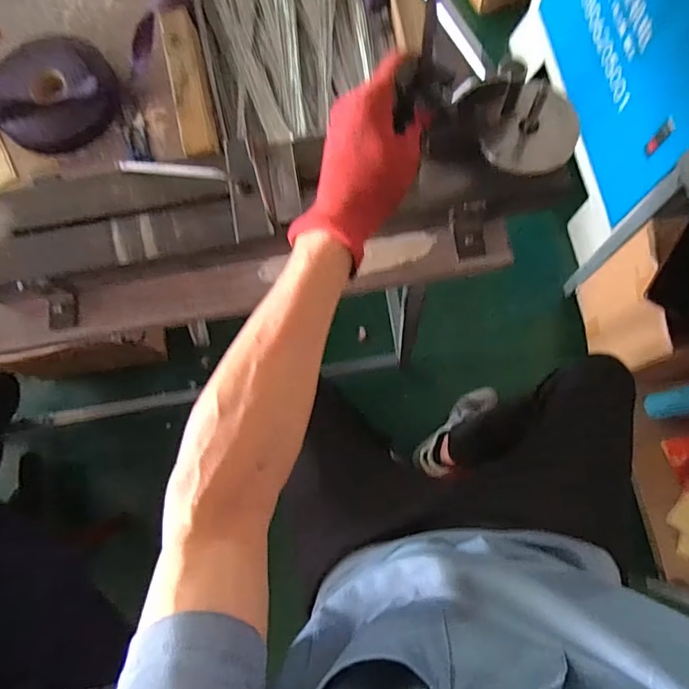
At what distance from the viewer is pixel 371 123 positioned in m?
0.334

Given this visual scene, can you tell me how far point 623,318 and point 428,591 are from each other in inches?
27.98

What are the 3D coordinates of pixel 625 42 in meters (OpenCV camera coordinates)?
(0.512, -0.545, 0.873)

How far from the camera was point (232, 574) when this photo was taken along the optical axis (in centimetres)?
27.2

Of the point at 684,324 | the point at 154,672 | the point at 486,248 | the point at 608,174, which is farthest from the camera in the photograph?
the point at 608,174

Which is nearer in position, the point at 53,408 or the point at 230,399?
the point at 230,399

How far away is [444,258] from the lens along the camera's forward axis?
0.501 metres

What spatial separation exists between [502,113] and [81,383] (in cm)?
122.5

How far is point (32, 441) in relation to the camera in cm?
116.8

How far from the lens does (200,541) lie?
28.1 centimetres

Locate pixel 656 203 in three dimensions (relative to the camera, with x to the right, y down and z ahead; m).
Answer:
(0.506, -0.227, 0.759)

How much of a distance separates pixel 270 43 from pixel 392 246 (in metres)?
0.253

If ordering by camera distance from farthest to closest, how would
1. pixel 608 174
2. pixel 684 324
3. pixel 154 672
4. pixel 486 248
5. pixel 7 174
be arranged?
pixel 608 174 > pixel 684 324 > pixel 7 174 > pixel 486 248 > pixel 154 672

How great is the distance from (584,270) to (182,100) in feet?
2.799

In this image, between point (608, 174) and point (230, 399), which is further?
point (608, 174)

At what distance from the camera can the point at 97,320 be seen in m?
0.526

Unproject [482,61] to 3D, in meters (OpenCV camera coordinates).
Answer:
(0.126, -0.255, 0.443)

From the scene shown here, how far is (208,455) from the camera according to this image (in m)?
0.309

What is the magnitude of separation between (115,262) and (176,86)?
0.611ft

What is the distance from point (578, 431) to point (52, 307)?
67.7 cm

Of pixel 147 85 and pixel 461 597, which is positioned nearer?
pixel 461 597

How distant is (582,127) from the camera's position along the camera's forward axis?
104.4 centimetres

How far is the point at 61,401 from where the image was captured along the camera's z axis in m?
1.251
